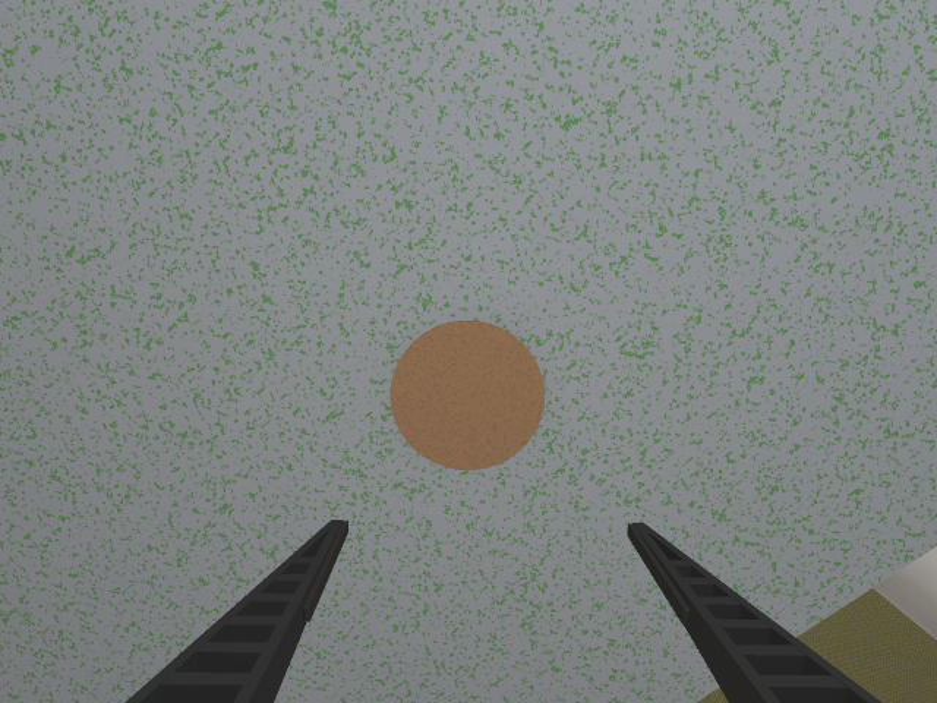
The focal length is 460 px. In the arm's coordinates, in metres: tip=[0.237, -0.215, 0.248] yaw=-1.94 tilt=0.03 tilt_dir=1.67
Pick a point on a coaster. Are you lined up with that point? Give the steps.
Coaster: at (467, 394)
Where the gripper would land: (481, 392)
Offset right in the image ≈ -0.010 m
Offset up in the image ≈ -0.002 m
Image right, in the arm's axes = (cos(yaw), sin(yaw)) = (cos(-1.94), sin(-1.94)) = (-0.361, -0.933)
Image up, in the arm's axes = (-sin(yaw), cos(yaw)) = (0.933, -0.361)
Move = offset right · image right + offset up · image up = -0.010 · (-0.361, -0.933) + (-0.002) · (0.933, -0.361) = (0.002, 0.010) m
New position = tip + move = (0.237, -0.215) + (0.002, 0.010) = (0.239, -0.205) m
Length of the move = √(0.002² + 0.010²) = 0.010 m
Lined up (within 0.02 m)? 0.010 < 0.02, so yes
